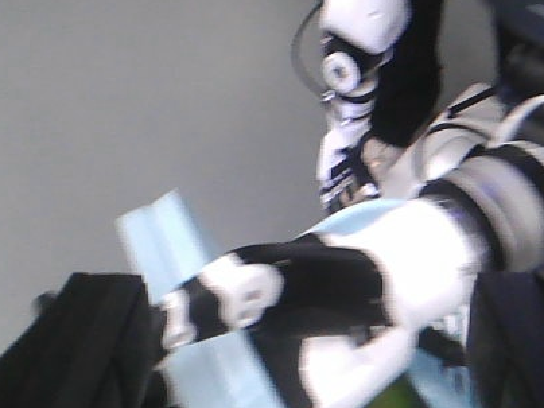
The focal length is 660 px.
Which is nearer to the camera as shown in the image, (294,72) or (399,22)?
(399,22)

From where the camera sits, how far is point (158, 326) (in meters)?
0.29

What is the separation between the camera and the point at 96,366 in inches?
3.81

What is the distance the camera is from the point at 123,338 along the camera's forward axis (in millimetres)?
105

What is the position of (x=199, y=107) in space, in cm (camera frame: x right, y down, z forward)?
(-17.2, -23.1, 156.9)

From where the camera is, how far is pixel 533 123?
1.166 feet

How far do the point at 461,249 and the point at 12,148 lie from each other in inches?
54.79

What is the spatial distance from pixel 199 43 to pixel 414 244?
146.3cm

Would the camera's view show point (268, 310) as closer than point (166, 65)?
Yes

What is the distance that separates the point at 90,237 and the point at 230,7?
2.477 feet

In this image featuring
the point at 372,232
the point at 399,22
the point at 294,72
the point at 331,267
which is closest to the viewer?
the point at 331,267

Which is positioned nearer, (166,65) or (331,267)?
(331,267)

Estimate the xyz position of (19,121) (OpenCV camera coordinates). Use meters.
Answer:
(-0.582, -0.192, 1.562)

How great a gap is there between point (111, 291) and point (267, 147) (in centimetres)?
138.5

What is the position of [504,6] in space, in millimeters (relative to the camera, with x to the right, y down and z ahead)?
(181, -154, 497)

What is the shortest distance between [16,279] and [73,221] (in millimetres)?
152

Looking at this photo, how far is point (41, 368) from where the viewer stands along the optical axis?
3.71 inches

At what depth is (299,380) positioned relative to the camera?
1.048ft

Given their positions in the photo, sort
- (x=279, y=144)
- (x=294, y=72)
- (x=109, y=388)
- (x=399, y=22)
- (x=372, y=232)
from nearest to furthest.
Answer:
(x=109, y=388), (x=372, y=232), (x=399, y=22), (x=279, y=144), (x=294, y=72)

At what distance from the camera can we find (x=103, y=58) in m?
1.66

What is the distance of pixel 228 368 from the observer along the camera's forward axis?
0.33 m

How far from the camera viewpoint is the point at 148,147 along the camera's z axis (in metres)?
1.51

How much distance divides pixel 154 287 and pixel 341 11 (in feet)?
1.62
